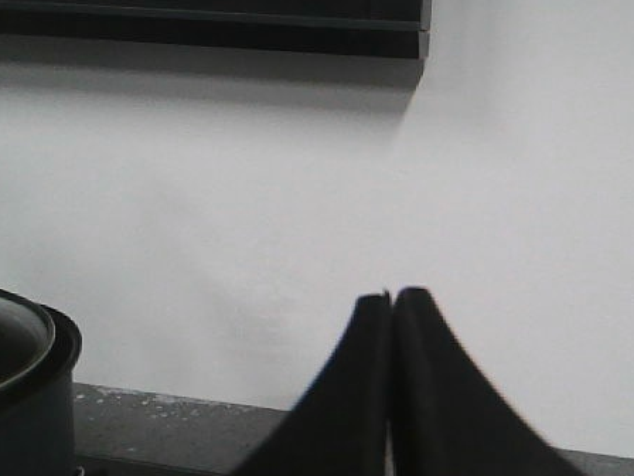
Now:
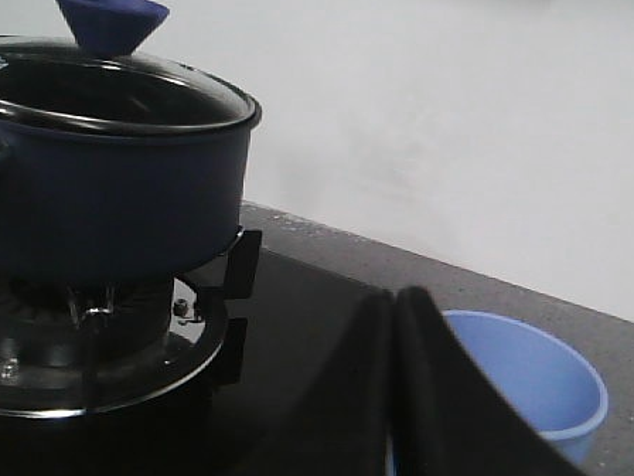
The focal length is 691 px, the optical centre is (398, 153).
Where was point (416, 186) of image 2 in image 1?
[292, 341]
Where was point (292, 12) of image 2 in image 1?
[129, 180]
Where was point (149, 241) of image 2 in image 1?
out of view
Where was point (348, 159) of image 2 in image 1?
[216, 324]
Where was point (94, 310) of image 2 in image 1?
out of view
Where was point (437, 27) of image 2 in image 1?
[286, 176]
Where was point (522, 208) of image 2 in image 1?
hidden
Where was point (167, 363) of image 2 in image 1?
out of view
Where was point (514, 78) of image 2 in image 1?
[372, 216]
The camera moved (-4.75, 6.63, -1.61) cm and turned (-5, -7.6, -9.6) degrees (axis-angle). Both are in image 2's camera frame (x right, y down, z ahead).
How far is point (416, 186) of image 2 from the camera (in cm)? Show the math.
In image 1: (292, 341)
Lens distortion: small
With the camera's turn undone = (292, 341) rotated by (5, 7.6, 9.6) degrees = (361, 264)
Shift in y = 264 - 186 = 78 px
Pixels from centre = 264 - 153 = 111 px
Depth = (focal length * move down - pixels from centre * move ahead) / shift = (691 * 6.63 - 111 * (-1.61)) / 78 = (4581.33 - (-178.71)) / 78 = 4760.04 / 78 = 61.0 cm
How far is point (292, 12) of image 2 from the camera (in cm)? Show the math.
In image 1: (129, 180)
Lens distortion: small
With the camera's turn undone = (129, 180) rotated by (5, 7.6, 9.6) degrees = (233, 84)
Shift in y = 84 - 12 = 72 px
Pixels from centre = 84 - 153 = -69 px
Depth = (focal length * move down - pixels from centre * move ahead) / shift = (691 * 6.63 - (-69) * (-1.61)) / 72 = (4581.33 - 111.09) / 72 = 4470.24 / 72 = 62.1 cm
